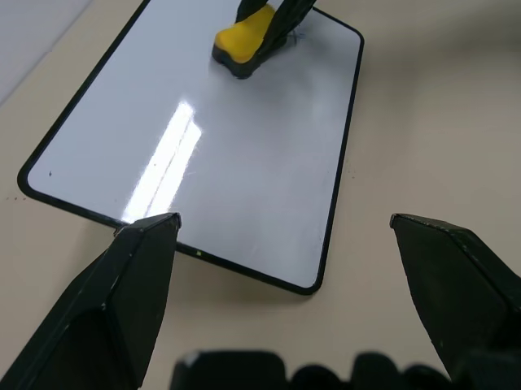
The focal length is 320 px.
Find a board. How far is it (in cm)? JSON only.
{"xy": [244, 147], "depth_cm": 19.1}
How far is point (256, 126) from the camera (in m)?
0.200
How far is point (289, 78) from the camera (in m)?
0.225
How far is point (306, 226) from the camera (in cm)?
18.8
